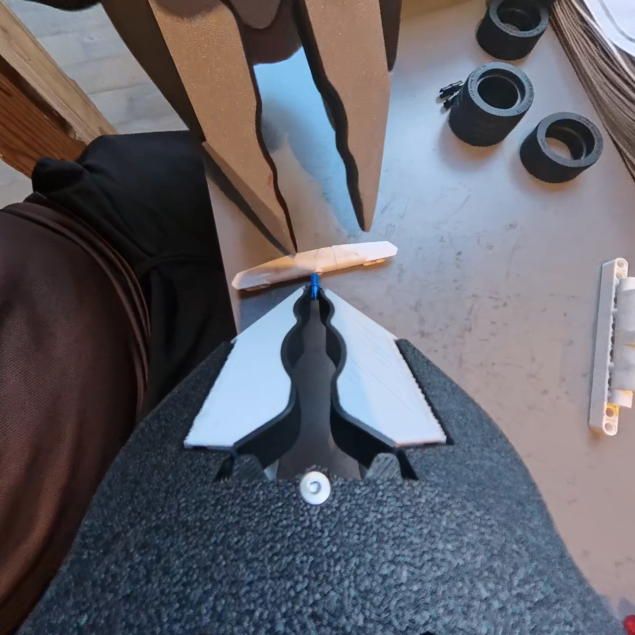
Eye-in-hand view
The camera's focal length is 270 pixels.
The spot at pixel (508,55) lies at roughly 19 centimeters from the camera.
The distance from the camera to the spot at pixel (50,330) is 17 centimeters.
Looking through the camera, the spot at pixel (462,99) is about 17 centimeters away.
